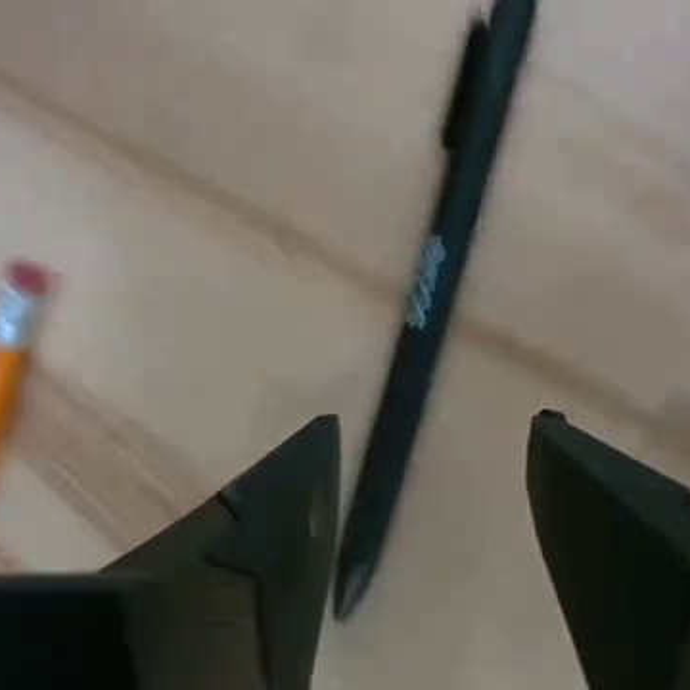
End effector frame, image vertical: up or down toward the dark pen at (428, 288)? Up.
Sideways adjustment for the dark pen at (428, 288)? Left 1 millimeter.
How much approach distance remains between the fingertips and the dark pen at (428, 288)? About 40 millimeters.
